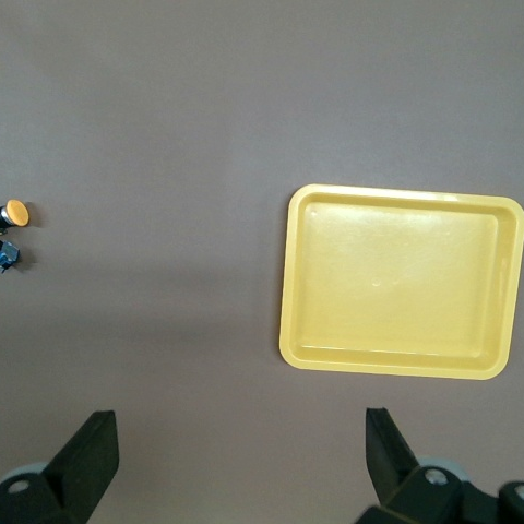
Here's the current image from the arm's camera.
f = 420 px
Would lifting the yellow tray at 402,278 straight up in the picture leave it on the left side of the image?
no
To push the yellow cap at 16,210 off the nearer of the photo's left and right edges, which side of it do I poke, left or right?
right
